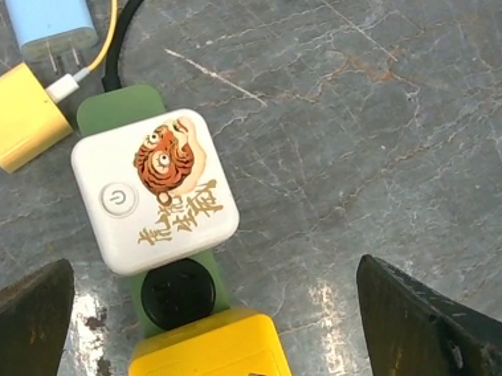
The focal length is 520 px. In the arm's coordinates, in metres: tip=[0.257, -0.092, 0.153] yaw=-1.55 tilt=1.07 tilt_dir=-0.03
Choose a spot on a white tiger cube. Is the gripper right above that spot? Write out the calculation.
White tiger cube: at (154, 207)
Spot straight below the gripper: (196, 288)
Gap right in the picture ≈ -0.019 m
Gap up in the picture ≈ 0.029 m
Picture right, in the arm's axes = (cos(yaw), sin(yaw)) = (cos(-1.55), sin(-1.55)) = (0.021, -1.000)
Picture up, in the arm's axes = (-sin(yaw), cos(yaw)) = (1.000, 0.021)
Move = gap right × picture right + gap up × picture up = -0.019 × (0.021, -1.000) + 0.029 × (1.000, 0.021) = (0.029, 0.020) m
Target = tip + move = (0.257, -0.092) + (0.029, 0.020) = (0.286, -0.072) m
Length of the move = √(0.029² + 0.020²) = 0.035 m
Lined up (within 0.02 m)? 0.035 ≥ 0.02, so no
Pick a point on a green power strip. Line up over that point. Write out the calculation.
Green power strip: at (187, 291)
Spot straight below the gripper: (196, 288)
Gap right in the picture ≈ -0.005 m
Gap up in the picture ≈ -0.002 m
Picture right, in the arm's axes = (cos(yaw), sin(yaw)) = (cos(-1.55), sin(-1.55)) = (0.021, -1.000)
Picture up, in the arm's axes = (-sin(yaw), cos(yaw)) = (1.000, 0.021)
Move = gap right × picture right + gap up × picture up = -0.005 × (0.021, -1.000) + (-0.002) × (1.000, 0.021) = (-0.002, 0.005) m
Target = tip + move = (0.257, -0.092) + (-0.002, 0.005) = (0.255, -0.087) m
Length of the move = √((-0.002)² + 0.005²) = 0.005 m
Lined up before the move (within 0.02 m)? 0.005 < 0.02, so yes
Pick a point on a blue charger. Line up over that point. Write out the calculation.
Blue charger: at (48, 8)
Spot straight below the gripper: (196, 288)
Gap right in the picture ≈ -0.081 m
Gap up in the picture ≈ 0.148 m
Picture right, in the arm's axes = (cos(yaw), sin(yaw)) = (cos(-1.55), sin(-1.55)) = (0.021, -1.000)
Picture up, in the arm's axes = (-sin(yaw), cos(yaw)) = (1.000, 0.021)
Move = gap right × picture right + gap up × picture up = -0.081 × (0.021, -1.000) + 0.148 × (1.000, 0.021) = (0.146, 0.084) m
Target = tip + move = (0.257, -0.092) + (0.146, 0.084) = (0.403, -0.008) m
Length of the move = √(0.146² + 0.084²) = 0.168 m
Lined up before the move (within 0.02 m)? 0.168 ≥ 0.02, so no
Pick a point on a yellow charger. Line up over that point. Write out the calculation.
Yellow charger: at (12, 126)
Spot straight below the gripper: (196, 288)
Gap right in the picture ≈ -0.095 m
Gap up in the picture ≈ 0.082 m
Picture right, in the arm's axes = (cos(yaw), sin(yaw)) = (cos(-1.55), sin(-1.55)) = (0.021, -1.000)
Picture up, in the arm's axes = (-sin(yaw), cos(yaw)) = (1.000, 0.021)
Move = gap right × picture right + gap up × picture up = -0.095 × (0.021, -1.000) + 0.082 × (1.000, 0.021) = (0.080, 0.097) m
Target = tip + move = (0.257, -0.092) + (0.080, 0.097) = (0.337, 0.005) m
Length of the move = √(0.080² + 0.097²) = 0.126 m
Lined up before the move (within 0.02 m)? 0.126 ≥ 0.02, so no
